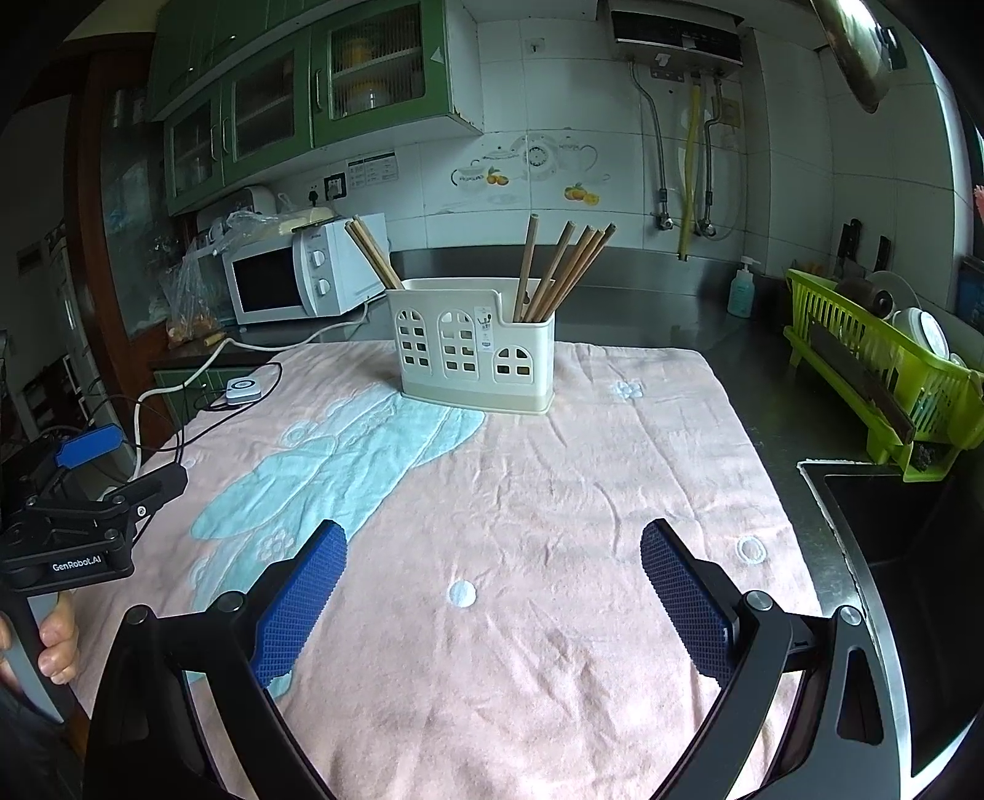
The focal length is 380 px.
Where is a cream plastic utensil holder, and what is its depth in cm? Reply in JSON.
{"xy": [462, 351], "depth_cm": 42.1}
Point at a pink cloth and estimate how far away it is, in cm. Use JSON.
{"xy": [565, 687], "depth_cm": 18.0}
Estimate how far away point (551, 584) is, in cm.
24.7
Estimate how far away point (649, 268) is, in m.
0.985
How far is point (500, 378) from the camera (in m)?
0.424
